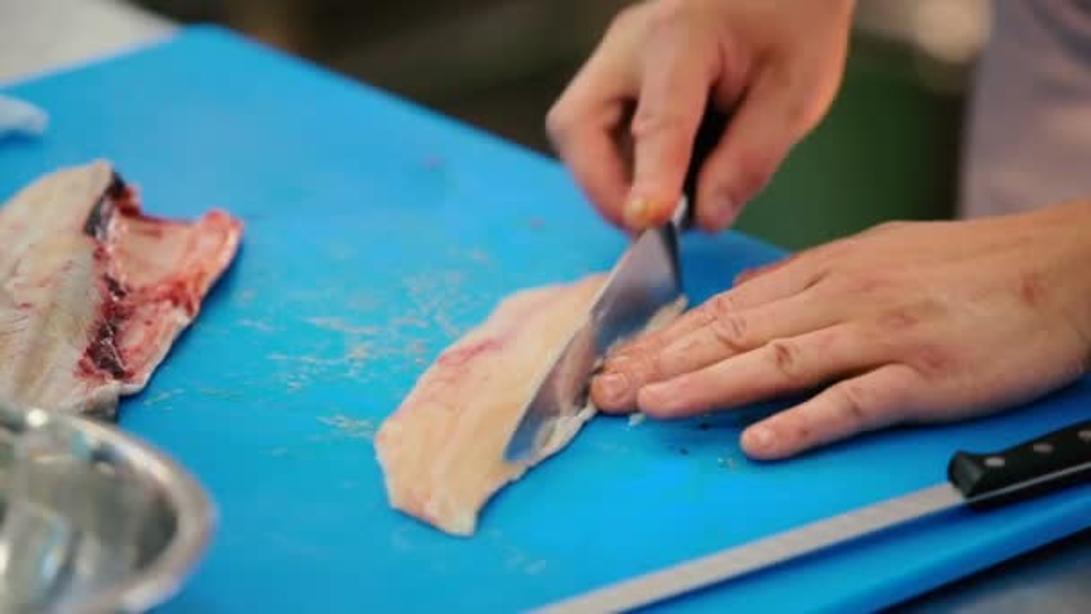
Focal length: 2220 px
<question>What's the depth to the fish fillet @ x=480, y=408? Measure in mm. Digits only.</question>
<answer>795</answer>
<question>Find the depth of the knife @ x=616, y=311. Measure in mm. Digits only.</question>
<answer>836</answer>
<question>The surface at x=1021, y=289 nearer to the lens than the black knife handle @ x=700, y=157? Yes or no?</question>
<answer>yes</answer>
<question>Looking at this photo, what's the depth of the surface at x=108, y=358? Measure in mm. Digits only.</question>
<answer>817</answer>
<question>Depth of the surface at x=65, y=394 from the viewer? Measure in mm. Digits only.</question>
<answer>789</answer>
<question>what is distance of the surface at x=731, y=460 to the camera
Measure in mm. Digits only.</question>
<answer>775</answer>
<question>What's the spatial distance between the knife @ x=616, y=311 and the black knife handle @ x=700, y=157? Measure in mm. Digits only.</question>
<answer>123</answer>
